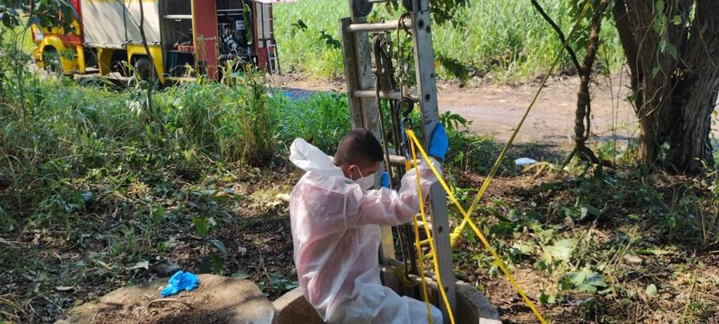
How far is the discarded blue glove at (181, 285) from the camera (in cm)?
317.6
